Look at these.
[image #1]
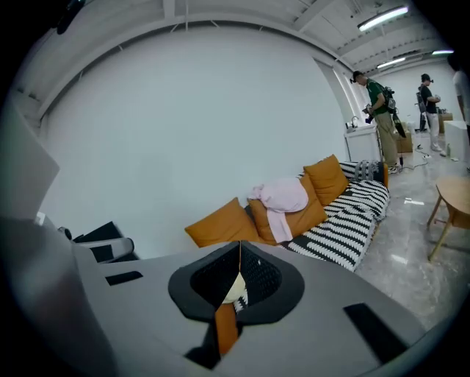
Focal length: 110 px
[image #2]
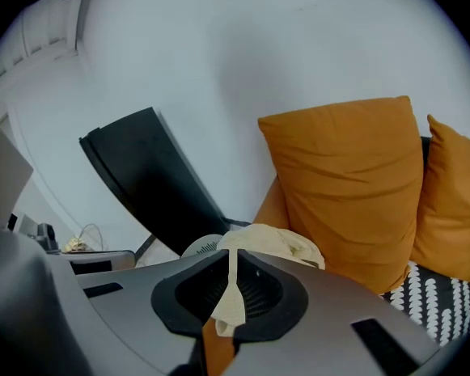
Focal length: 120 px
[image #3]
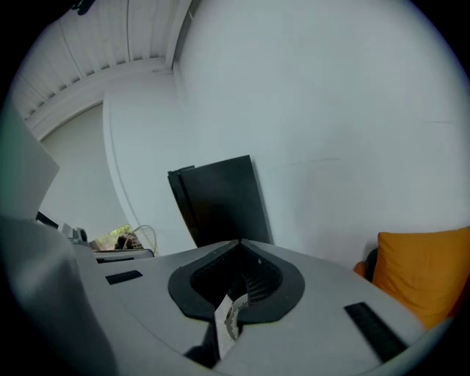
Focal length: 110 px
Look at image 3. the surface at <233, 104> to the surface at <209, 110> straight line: 0.29 m
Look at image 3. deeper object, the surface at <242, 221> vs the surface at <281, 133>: the surface at <242, 221>
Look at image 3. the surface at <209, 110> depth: 0.72 m
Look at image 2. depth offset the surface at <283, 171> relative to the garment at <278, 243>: 0.04 m
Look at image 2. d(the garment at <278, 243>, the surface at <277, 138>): 0.22 m
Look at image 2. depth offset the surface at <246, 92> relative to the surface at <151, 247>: -0.88 m
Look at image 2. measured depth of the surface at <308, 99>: 0.26 m
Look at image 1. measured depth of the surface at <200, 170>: 0.73 m
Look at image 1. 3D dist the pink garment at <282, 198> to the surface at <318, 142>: 0.98 m
